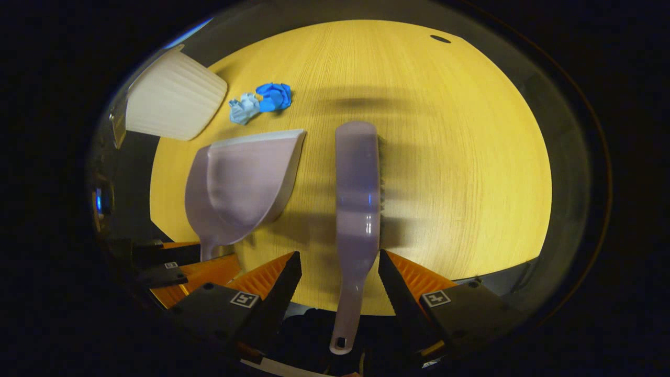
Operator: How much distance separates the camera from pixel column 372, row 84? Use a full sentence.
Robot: Pixel column 372, row 84 is at a depth of 156 millimeters.
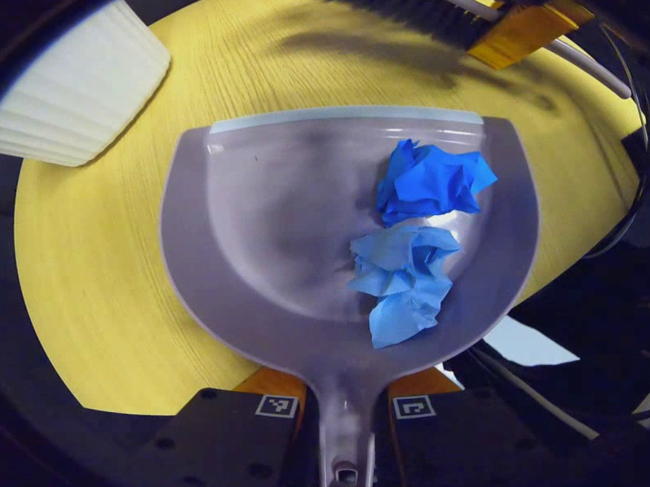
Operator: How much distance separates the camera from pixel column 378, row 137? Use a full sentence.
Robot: Pixel column 378, row 137 is at a depth of 121 millimeters.
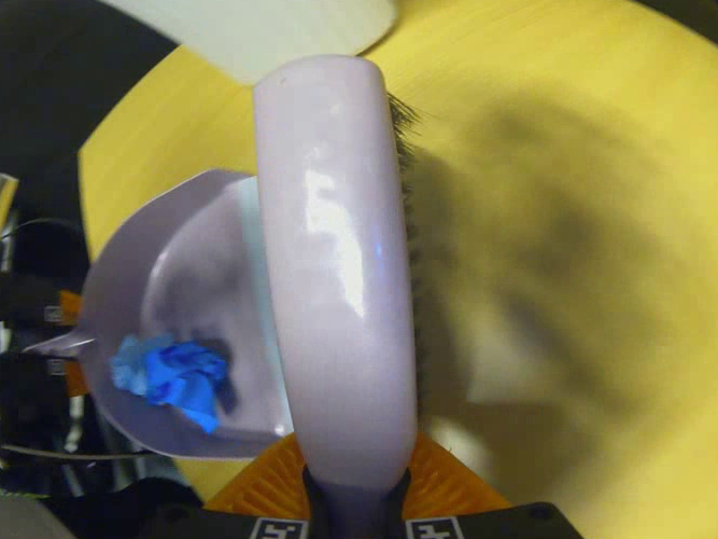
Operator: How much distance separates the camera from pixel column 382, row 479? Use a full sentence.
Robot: Pixel column 382, row 479 is at a depth of 89 millimeters.
